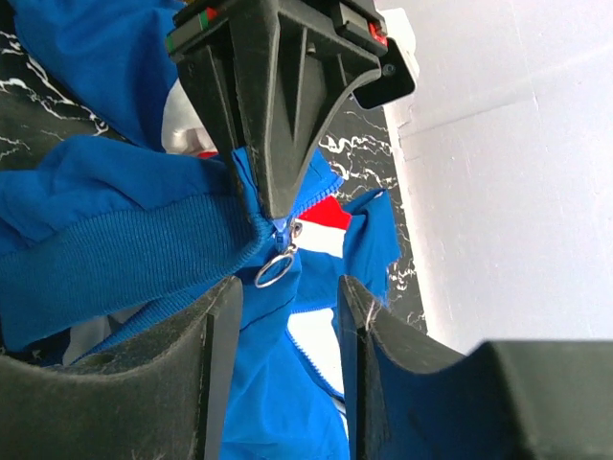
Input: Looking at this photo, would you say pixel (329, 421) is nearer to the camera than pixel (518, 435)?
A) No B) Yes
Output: A) No
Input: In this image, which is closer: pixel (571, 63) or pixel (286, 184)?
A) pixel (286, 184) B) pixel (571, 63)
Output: A) pixel (286, 184)
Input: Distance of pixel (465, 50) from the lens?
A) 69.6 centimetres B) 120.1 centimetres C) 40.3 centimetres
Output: A) 69.6 centimetres
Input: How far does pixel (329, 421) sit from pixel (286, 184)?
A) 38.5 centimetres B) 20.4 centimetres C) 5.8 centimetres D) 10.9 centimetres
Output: B) 20.4 centimetres
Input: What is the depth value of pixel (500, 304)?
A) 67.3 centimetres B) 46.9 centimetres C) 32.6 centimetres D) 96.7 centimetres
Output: A) 67.3 centimetres
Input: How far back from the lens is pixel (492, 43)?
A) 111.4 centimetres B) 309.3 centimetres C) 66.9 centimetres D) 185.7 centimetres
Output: C) 66.9 centimetres
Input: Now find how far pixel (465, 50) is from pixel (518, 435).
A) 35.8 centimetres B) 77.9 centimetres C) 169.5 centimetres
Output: B) 77.9 centimetres
